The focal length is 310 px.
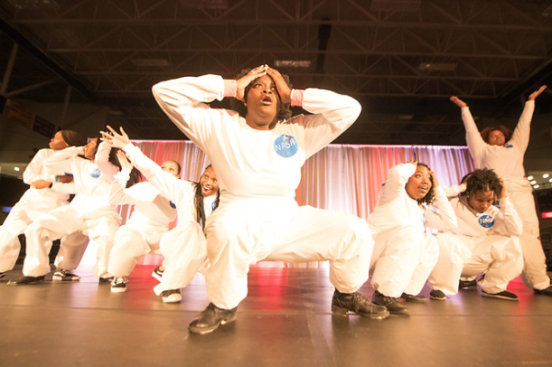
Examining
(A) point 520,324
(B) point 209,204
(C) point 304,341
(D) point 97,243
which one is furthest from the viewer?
(D) point 97,243

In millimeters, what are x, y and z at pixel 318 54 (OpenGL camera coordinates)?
(1011, 3018, -7253)

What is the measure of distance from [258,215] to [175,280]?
3.31ft

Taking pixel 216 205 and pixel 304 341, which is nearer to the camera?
pixel 304 341

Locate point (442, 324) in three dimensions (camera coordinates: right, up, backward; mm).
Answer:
(780, -662, -1411)

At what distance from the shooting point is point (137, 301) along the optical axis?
207 cm

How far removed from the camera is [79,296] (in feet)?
7.20

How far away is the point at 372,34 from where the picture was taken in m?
6.84

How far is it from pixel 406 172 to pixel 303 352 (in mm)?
1524

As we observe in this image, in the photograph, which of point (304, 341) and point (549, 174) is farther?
point (549, 174)

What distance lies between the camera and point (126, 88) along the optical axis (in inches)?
345

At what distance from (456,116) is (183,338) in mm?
9131

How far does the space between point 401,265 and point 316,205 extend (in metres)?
7.20

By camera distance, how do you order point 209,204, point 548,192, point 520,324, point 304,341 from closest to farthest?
1. point 304,341
2. point 520,324
3. point 209,204
4. point 548,192

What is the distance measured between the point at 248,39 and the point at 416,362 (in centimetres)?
731

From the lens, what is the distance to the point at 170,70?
25.4ft

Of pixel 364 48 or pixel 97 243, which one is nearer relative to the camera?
pixel 97 243

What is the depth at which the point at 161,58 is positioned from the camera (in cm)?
764

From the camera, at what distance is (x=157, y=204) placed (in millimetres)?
3173

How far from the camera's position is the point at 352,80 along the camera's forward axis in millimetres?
7912

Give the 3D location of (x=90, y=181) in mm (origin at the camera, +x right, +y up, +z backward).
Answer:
(-2047, 23, -3542)

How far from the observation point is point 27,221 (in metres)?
3.30

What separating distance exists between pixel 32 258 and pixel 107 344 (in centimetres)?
259
